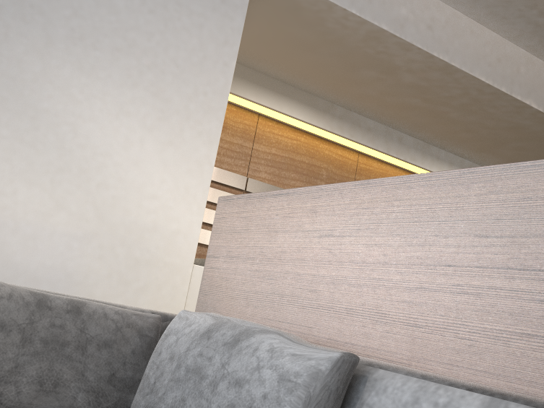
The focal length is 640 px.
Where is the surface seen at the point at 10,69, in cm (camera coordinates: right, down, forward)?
(-92, -47, 221)

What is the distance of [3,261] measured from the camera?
2175mm

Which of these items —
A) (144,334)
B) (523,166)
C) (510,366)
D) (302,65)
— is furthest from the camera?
(302,65)

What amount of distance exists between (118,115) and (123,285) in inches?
25.4

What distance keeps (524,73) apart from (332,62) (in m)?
1.16

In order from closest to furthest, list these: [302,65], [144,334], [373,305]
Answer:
1. [373,305]
2. [144,334]
3. [302,65]

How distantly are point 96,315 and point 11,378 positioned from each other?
0.77 feet

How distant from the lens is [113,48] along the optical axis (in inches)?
95.2

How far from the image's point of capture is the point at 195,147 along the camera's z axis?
8.51 ft

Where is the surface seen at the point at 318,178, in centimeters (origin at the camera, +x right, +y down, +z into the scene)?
(33, -18, 455)

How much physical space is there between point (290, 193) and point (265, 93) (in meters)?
2.51

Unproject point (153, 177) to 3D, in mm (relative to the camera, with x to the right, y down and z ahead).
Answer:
(-464, -105, 2488)

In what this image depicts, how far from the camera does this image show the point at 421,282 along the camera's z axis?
1245 millimetres

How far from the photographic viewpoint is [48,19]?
229 centimetres

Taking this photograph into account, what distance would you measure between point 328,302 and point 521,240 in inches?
19.8

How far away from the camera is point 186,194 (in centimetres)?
256

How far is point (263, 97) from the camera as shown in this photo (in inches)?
161

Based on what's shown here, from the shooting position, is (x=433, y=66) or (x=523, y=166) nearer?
(x=523, y=166)

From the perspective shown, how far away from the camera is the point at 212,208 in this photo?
13.4 ft

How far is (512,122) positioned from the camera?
416cm

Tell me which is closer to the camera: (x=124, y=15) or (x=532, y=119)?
(x=124, y=15)

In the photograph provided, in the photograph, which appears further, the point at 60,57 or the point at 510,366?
the point at 60,57

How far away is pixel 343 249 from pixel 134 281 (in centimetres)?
120
